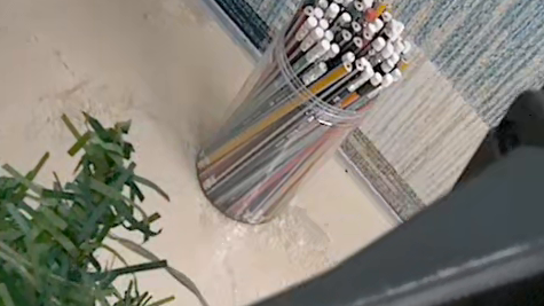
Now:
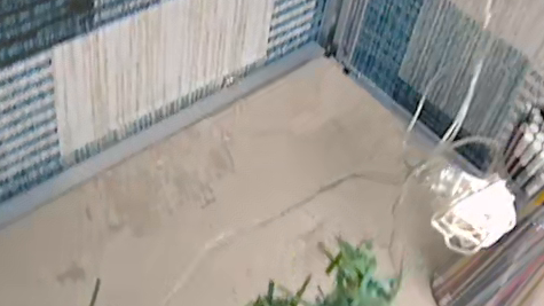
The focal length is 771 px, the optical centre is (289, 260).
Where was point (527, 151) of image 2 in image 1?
[308, 37]
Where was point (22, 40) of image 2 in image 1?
out of view
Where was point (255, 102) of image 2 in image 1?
out of view
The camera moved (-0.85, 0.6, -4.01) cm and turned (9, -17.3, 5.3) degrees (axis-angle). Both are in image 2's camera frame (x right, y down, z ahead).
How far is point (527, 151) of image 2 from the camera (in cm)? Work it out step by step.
Same point in image 1: (308, 37)
Lens distortion: small, but non-square pixels can throw off triangulation
Estimated depth ≈ 53.3 cm
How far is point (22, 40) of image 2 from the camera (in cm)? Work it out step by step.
Same point in image 1: out of view, so can't triangulate
Estimated depth ≈ 59.0 cm
